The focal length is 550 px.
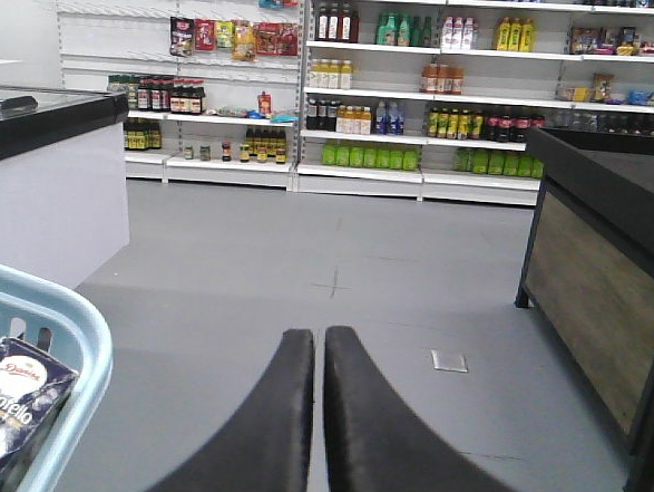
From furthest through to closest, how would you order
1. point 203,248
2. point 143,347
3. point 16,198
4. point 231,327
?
1. point 203,248
2. point 231,327
3. point 143,347
4. point 16,198

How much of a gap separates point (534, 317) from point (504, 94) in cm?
218.9

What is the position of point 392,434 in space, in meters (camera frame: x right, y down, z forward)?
(0.009, 0.026, 0.078)

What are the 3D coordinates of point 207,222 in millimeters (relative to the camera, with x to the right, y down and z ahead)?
(-694, -136, 3183)

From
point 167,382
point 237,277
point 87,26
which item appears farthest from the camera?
point 87,26

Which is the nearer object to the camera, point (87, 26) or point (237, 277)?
point (237, 277)

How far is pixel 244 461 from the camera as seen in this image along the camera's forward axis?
0.070 m

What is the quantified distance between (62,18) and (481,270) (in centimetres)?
341.4

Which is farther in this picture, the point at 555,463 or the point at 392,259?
the point at 392,259

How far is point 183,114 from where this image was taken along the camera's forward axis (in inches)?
151.49

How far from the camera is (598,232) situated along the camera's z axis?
1625 millimetres

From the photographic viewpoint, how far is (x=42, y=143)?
4.320 feet

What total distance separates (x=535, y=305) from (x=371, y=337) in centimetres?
65.9

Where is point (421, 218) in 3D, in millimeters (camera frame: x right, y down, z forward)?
(597, -177, 3501)

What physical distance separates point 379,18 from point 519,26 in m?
0.916

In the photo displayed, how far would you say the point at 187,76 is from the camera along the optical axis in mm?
4034

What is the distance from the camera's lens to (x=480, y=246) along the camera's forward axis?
3088mm

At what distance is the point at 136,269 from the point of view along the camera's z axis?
250.4 centimetres

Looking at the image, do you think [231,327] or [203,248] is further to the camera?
[203,248]

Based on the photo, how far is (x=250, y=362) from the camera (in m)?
1.858

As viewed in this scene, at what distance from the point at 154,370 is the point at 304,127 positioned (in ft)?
8.291

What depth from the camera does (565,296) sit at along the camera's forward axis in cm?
188.4

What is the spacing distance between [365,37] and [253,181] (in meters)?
1.292
